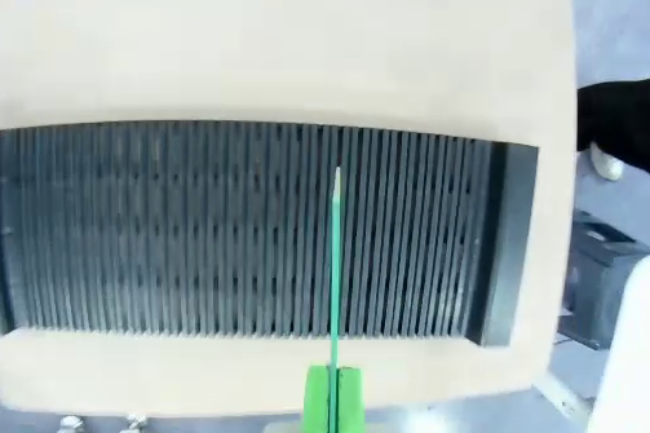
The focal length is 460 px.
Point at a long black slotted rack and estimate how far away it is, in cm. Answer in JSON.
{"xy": [171, 233], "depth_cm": 35.4}
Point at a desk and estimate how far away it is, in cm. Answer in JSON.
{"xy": [261, 25], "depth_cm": 33.4}
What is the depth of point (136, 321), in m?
0.373
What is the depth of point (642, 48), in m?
1.242
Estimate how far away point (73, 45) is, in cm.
31.5
